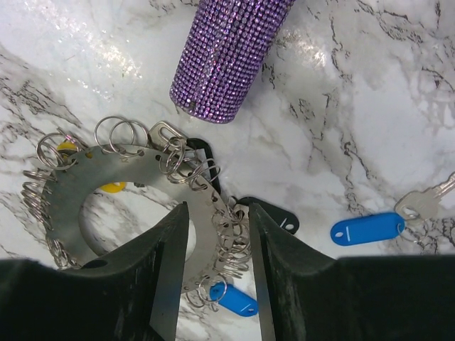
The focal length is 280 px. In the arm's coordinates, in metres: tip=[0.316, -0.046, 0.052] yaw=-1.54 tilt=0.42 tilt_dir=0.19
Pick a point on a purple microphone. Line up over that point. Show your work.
Purple microphone: at (231, 35)
Going straight down, the gripper lands at: (224, 175)
Gap right in the picture: about 0.008 m
Gap up in the picture: about 0.084 m
Picture right, in the arm's axes = (cos(yaw), sin(yaw)) = (cos(-1.54), sin(-1.54)) = (0.031, -1.000)
Picture up, in the arm's axes = (-sin(yaw), cos(yaw)) = (1.000, 0.031)
Move = gap right * picture right + gap up * picture up = 0.008 * (0.031, -1.000) + 0.084 * (1.000, 0.031) = (0.084, -0.005) m
New position = tip + move = (0.316, -0.046) + (0.084, -0.005) = (0.400, -0.051) m
Length of the move = sqrt(0.084^2 + (-0.005)^2) = 0.084 m
Lined up before the move (within 0.02 m)? 0.084 >= 0.02, so no
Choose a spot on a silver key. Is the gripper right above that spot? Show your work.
Silver key: at (419, 206)
Going straight down, the gripper lands at: (224, 175)
Gap right in the picture: about 0.130 m
Gap up in the picture: about -0.020 m
Picture right, in the arm's axes = (cos(yaw), sin(yaw)) = (cos(-1.54), sin(-1.54)) = (0.031, -1.000)
Picture up, in the arm's axes = (-sin(yaw), cos(yaw)) = (1.000, 0.031)
Move = gap right * picture right + gap up * picture up = 0.130 * (0.031, -1.000) + (-0.020) * (1.000, 0.031) = (-0.016, -0.131) m
New position = tip + move = (0.316, -0.046) + (-0.016, -0.131) = (0.300, -0.177) m
Length of the move = sqrt((-0.016)^2 + (-0.131)^2) = 0.132 m
Lined up (within 0.02 m)? 0.132 >= 0.02, so no
